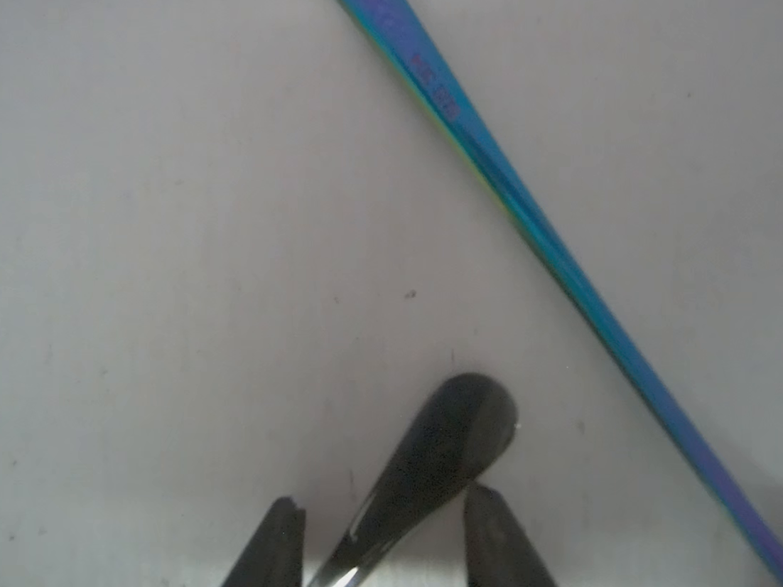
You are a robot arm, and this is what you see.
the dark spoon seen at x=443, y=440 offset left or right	Right: 1.7 centimeters
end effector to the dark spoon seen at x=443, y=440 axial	0.7 centimeters
